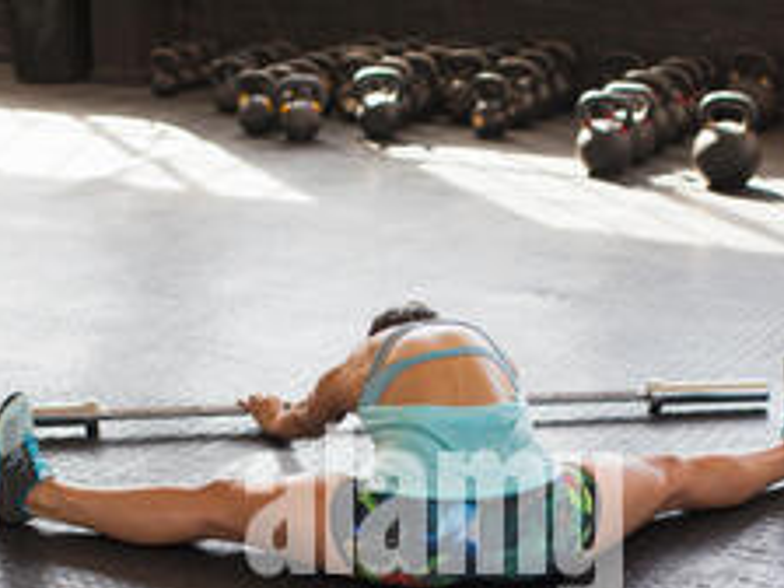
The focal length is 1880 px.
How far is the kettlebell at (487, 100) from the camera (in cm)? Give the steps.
Opposite edges: (491, 70), (489, 139)
True span ≈ 24.1 cm
Span in the image = sqrt((491 - 489)^2 + (139 - 70)^2) = 69 px
Distance from the camera = focal length * true span / span in the image = 1880 * 24.1 / 69 = 656.6 cm
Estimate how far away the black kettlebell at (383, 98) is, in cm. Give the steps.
Opposite edges: (379, 64), (379, 142)
True span ≈ 26.9 cm
Span in the image = 142 - 64 = 78 px
Distance from the camera = focal length * true span / span in the image = 1880 * 26.9 / 78 = 648.4 cm
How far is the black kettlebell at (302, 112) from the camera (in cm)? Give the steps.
Opposite edges: (302, 72), (302, 143)
True span ≈ 24.3 cm
Span in the image = 143 - 72 = 71 px
Distance from the camera = focal length * true span / span in the image = 1880 * 24.3 / 71 = 643.4 cm
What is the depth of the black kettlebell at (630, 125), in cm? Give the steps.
Opposite edges: (627, 80), (627, 169)
True span ≈ 28.8 cm
Span in the image = 169 - 80 = 89 px
Distance from the camera = focal length * true span / span in the image = 1880 * 28.8 / 89 = 608.4 cm
